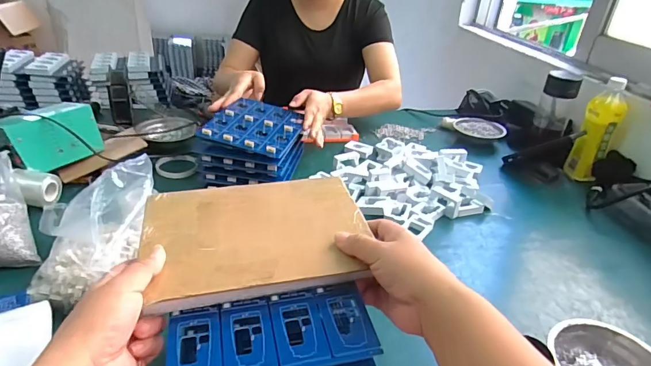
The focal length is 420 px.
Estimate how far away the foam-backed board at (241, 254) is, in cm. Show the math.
Edge pixels: (137, 255), (371, 232)
Actual size ~ 22.7 cm
Size in pixels = sqrt((371 - 137)**2 + (255 - 232)**2) = 235 px
Distance from the camera = focal length * actual size / size in pixels = 420 * 22.7 / 235 = 40.6 cm
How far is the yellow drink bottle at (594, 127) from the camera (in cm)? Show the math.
Edge pixels: (623, 78), (571, 179)
Actual size ~ 24.2 cm
Size in pixels = sqrt((623 - 571)**2 + (179 - 78)**2) = 114 px
Distance from the camera = focal length * actual size / size in pixels = 420 * 24.2 / 114 = 89.2 cm
